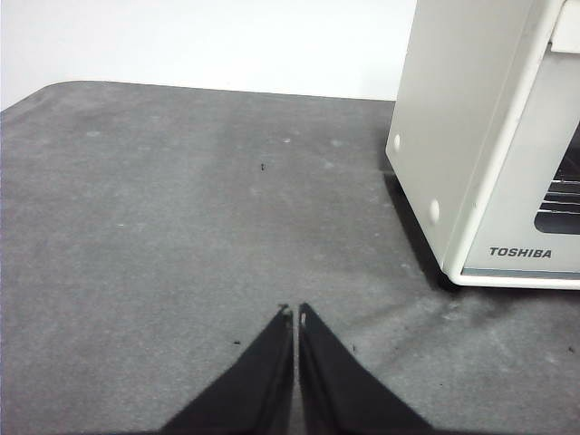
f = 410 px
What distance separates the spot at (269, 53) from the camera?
25.6 in
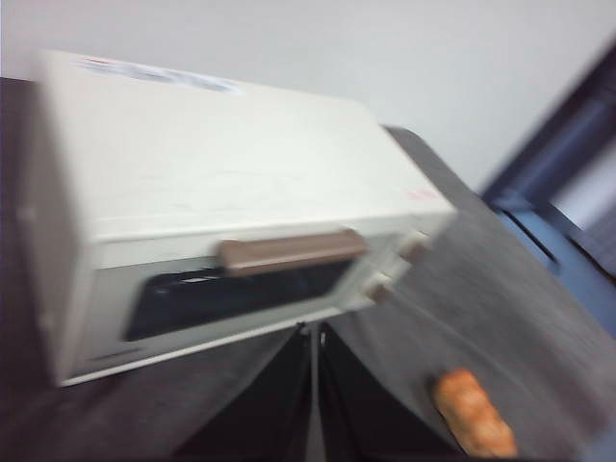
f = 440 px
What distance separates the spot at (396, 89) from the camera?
40.8 in
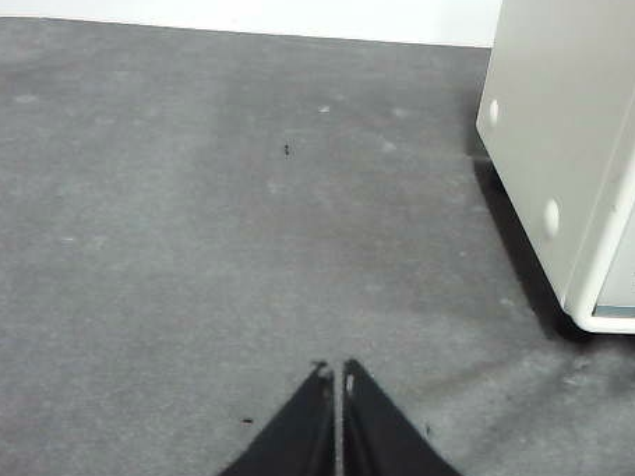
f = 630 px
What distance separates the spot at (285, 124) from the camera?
19.4 in
